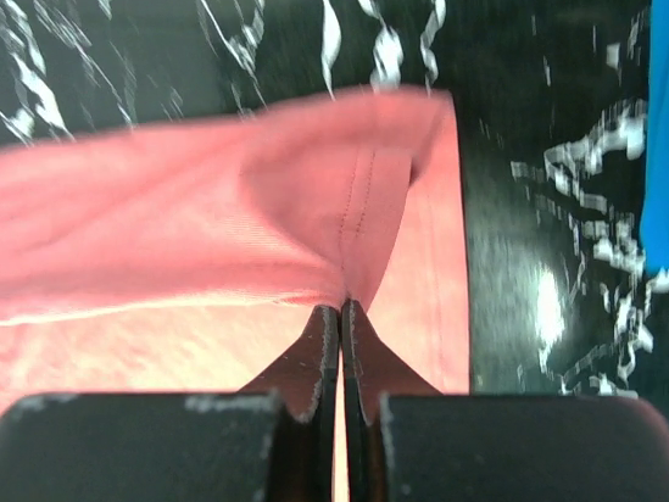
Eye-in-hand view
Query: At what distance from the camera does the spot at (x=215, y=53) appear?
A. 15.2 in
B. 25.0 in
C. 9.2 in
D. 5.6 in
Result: C
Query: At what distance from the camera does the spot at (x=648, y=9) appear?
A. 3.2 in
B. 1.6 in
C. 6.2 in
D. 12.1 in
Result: C
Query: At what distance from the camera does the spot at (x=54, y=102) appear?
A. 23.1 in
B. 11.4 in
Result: B
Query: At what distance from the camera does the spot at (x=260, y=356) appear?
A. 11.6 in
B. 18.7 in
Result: A
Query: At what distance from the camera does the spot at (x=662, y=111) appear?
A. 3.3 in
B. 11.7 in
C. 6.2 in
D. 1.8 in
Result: C
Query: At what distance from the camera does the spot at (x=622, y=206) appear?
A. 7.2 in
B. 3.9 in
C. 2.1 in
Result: A
